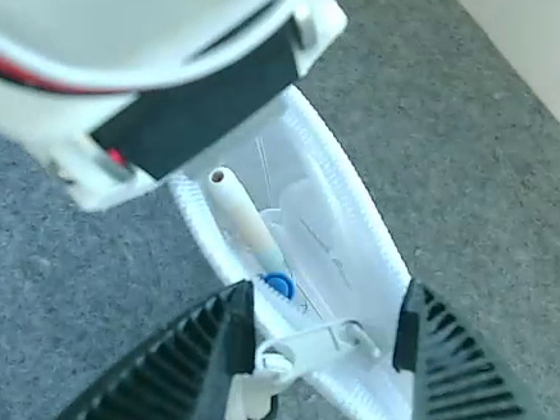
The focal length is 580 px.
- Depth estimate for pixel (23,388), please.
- about 11.3 in
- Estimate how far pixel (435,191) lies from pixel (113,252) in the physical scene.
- about 8.4 in
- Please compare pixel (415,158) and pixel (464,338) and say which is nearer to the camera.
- pixel (464,338)
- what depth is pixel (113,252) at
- about 12.8 in
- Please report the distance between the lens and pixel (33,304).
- about 12.0 in
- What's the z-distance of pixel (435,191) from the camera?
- about 15.5 in
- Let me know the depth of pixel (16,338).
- about 11.6 in
